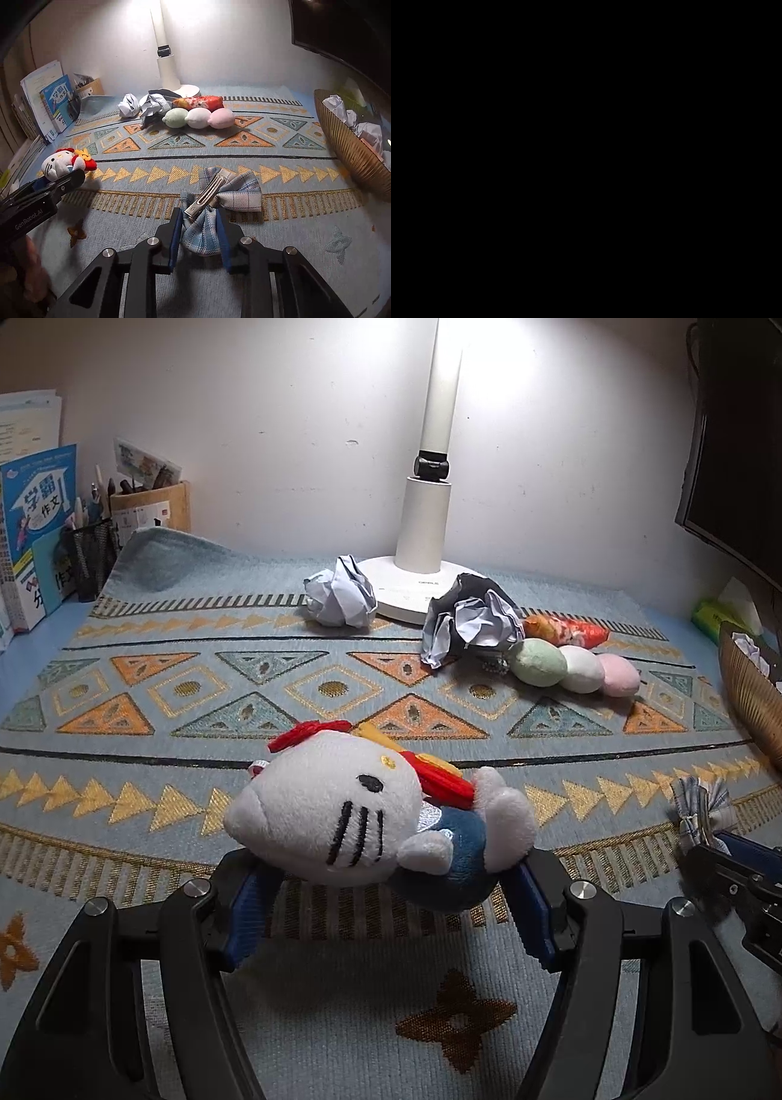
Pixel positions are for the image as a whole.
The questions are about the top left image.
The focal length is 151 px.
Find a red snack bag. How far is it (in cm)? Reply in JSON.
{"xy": [198, 102], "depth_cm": 22.9}
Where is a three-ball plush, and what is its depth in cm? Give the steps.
Location: (199, 117)
Edges: (186, 115), (208, 120)
Apparent size = √((208 - 186)² + (120 - 115)²) = 23 px
True size ≈ 3.4 cm
Distance from the camera = focal length × true size / apparent size = 151 × 3.4 / 23 = 22.3 cm
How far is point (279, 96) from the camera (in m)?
0.309
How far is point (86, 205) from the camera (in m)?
0.159
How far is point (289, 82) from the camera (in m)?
0.330
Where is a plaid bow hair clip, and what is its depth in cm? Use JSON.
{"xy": [220, 198], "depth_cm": 12.6}
